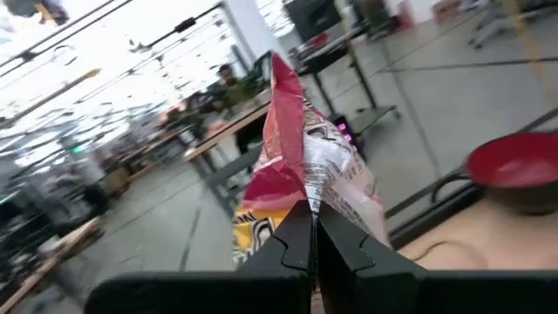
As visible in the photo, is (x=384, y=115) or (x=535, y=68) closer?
(x=535, y=68)

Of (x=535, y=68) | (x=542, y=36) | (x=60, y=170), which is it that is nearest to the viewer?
(x=535, y=68)

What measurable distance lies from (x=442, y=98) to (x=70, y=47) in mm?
4595

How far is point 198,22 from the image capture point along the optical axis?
12.123 ft

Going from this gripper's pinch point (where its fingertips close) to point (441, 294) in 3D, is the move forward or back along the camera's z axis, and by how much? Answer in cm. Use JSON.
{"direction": "back", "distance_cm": 7.5}

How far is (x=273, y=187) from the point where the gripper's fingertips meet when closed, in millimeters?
16

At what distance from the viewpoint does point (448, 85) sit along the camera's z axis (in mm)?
2946

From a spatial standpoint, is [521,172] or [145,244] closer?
[521,172]

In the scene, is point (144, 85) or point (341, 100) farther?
point (144, 85)

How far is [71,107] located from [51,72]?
0.51 meters

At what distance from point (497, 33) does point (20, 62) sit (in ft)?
20.28

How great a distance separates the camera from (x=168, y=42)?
3805 millimetres

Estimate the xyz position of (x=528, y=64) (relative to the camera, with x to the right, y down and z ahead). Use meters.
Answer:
(2.193, -0.847, 2.478)

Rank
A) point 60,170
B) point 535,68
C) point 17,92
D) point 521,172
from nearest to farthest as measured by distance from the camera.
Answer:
1. point 521,172
2. point 535,68
3. point 17,92
4. point 60,170

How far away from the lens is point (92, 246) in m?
4.31

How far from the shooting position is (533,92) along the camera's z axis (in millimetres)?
2075

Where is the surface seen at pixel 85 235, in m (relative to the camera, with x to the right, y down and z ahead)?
(-1.475, 0.568, 2.111)

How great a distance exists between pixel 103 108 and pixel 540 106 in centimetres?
496.4

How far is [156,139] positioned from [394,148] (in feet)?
11.70

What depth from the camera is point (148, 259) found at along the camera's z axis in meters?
2.89

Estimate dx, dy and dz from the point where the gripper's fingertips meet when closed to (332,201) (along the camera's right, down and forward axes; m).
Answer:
(0.010, -0.003, 0.001)

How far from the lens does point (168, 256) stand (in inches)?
106.46

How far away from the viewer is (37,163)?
4329 mm

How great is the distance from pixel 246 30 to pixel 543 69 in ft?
9.21

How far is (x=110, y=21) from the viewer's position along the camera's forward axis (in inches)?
143.04

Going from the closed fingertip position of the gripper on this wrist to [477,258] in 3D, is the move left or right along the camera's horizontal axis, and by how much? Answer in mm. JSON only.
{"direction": "right", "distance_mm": 216}

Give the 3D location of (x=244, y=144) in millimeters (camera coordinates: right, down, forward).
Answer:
(-352, -148, 2717)
